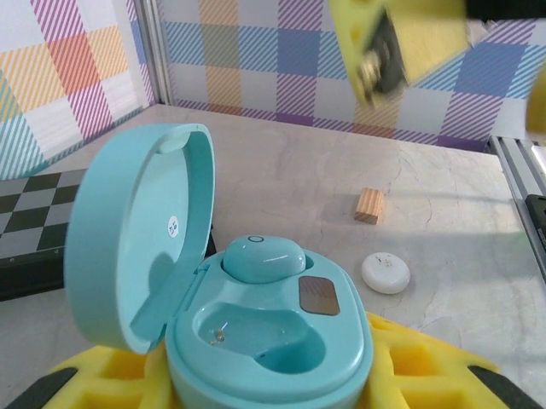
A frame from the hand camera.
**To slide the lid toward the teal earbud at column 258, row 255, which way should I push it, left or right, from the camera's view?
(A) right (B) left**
(A) right

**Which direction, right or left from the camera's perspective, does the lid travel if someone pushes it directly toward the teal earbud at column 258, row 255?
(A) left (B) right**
(B) right

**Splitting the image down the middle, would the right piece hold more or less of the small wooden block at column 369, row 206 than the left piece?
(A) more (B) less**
(A) more

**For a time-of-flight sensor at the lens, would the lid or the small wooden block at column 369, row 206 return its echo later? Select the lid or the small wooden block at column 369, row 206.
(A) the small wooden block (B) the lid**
(A) the small wooden block

